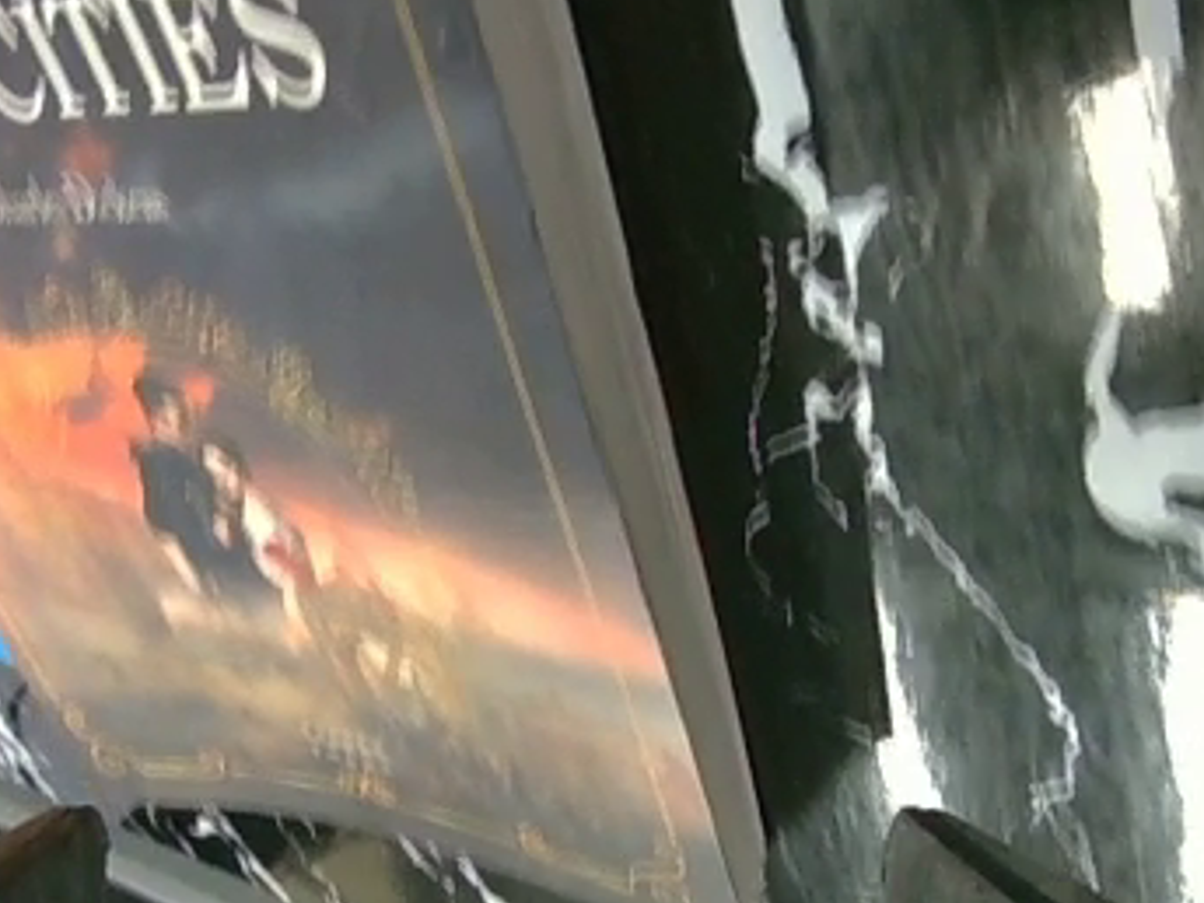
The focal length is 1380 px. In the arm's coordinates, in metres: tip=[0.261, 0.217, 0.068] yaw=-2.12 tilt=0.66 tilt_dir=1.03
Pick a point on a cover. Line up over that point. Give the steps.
Cover: at (99, 103)
Spot straight below the gripper: (662, 647)
Error right in the picture ≈ -0.078 m
Error up in the picture ≈ 0.047 m
Picture right, in the arm's axes = (cos(yaw), sin(yaw)) = (cos(-2.12), sin(-2.12)) = (-0.522, -0.853)
Picture up, in the arm's axes = (-sin(yaw), cos(yaw)) = (0.853, -0.522)
Move = error right × picture right + error up × picture up = -0.078 × (-0.522, -0.853) + 0.047 × (0.853, -0.522) = (0.081, 0.042) m
Target = tip + move = (0.261, 0.217) + (0.081, 0.042) = (0.342, 0.259) m
Length of the move = √(0.081² + 0.042²) = 0.091 m
Lined up before the move (within 0.02 m)? 0.091 ≥ 0.02, so no
